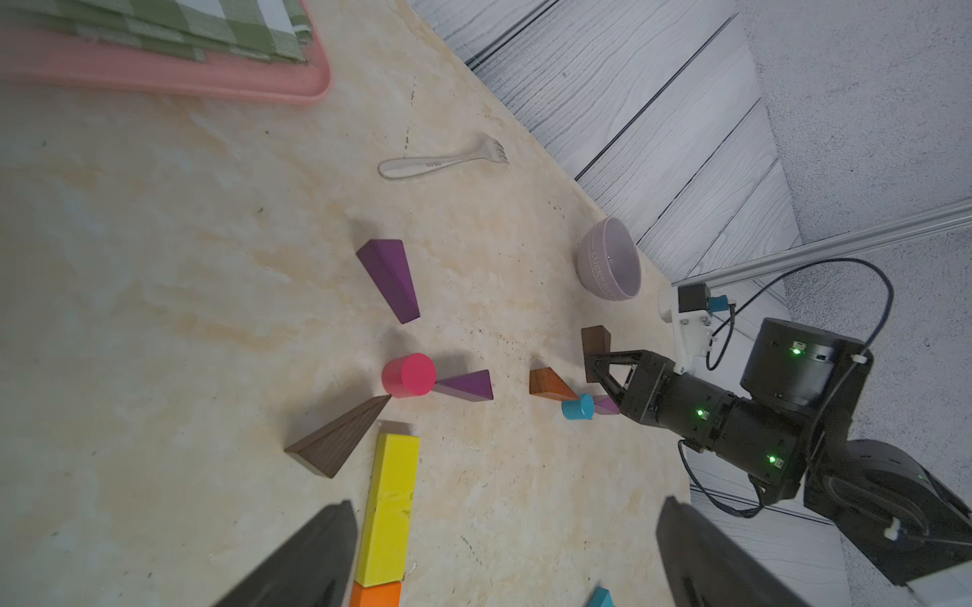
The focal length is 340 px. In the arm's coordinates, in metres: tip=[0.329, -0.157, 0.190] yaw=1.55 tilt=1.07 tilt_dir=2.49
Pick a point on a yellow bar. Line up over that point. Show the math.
Yellow bar: pixel (382, 553)
Going straight down, the gripper lands at: (291, 474)
Offset right in the picture ≈ 0.059 m
Offset up in the picture ≈ -0.048 m
Picture right, in the arm's axes = (cos(yaw), sin(yaw)) = (cos(1.55), sin(1.55)) = (0.021, 1.000)
Picture up, in the arm's axes = (-sin(yaw), cos(yaw)) = (-1.000, 0.021)
Move = offset right × picture right + offset up × picture up = 0.059 × (0.021, 1.000) + (-0.048) × (-1.000, 0.021) = (0.049, 0.058) m
Goal = tip + move = (0.329, -0.157) + (0.049, 0.058) = (0.378, -0.099) m
Distance to move = √(0.049² + 0.058²) = 0.076 m
Already lined up (within 0.02 m)? 0.076 ≥ 0.02, so no
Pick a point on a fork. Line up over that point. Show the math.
Fork: pixel (403, 167)
Going straight down, the gripper lands at: (291, 474)
Offset right in the picture ≈ 0.050 m
Offset up in the picture ≈ 0.242 m
Picture right, in the arm's axes = (cos(yaw), sin(yaw)) = (cos(1.55), sin(1.55)) = (0.021, 1.000)
Picture up, in the arm's axes = (-sin(yaw), cos(yaw)) = (-1.000, 0.021)
Move = offset right × picture right + offset up × picture up = 0.050 × (0.021, 1.000) + 0.242 × (-1.000, 0.021) = (-0.241, 0.055) m
Goal = tip + move = (0.329, -0.157) + (-0.241, 0.055) = (0.088, -0.102) m
Distance to move = √((-0.241)² + 0.055²) = 0.247 m
Already lined up (within 0.02 m)? 0.247 ≥ 0.02, so no
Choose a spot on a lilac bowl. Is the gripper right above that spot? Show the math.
Lilac bowl: pixel (609, 279)
Going straight down, the gripper lands at: (291, 474)
Offset right in the picture ≈ 0.327 m
Offset up in the picture ≈ 0.209 m
Picture right, in the arm's axes = (cos(yaw), sin(yaw)) = (cos(1.55), sin(1.55)) = (0.021, 1.000)
Picture up, in the arm's axes = (-sin(yaw), cos(yaw)) = (-1.000, 0.021)
Move = offset right × picture right + offset up × picture up = 0.327 × (0.021, 1.000) + 0.209 × (-1.000, 0.021) = (-0.202, 0.331) m
Goal = tip + move = (0.329, -0.157) + (-0.202, 0.331) = (0.127, 0.174) m
Distance to move = √((-0.202)² + 0.331²) = 0.388 m
Lined up (within 0.02 m)? 0.388 ≥ 0.02, so no
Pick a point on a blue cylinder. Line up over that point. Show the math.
Blue cylinder: pixel (578, 409)
Going straight down, the gripper lands at: (291, 474)
Offset right in the picture ≈ 0.284 m
Offset up in the picture ≈ 0.050 m
Picture right, in the arm's axes = (cos(yaw), sin(yaw)) = (cos(1.55), sin(1.55)) = (0.021, 1.000)
Picture up, in the arm's axes = (-sin(yaw), cos(yaw)) = (-1.000, 0.021)
Move = offset right × picture right + offset up × picture up = 0.284 × (0.021, 1.000) + 0.050 × (-1.000, 0.021) = (-0.044, 0.285) m
Goal = tip + move = (0.329, -0.157) + (-0.044, 0.285) = (0.285, 0.128) m
Distance to move = √((-0.044)² + 0.285²) = 0.288 m
Already lined up (within 0.02 m)? 0.288 ≥ 0.02, so no
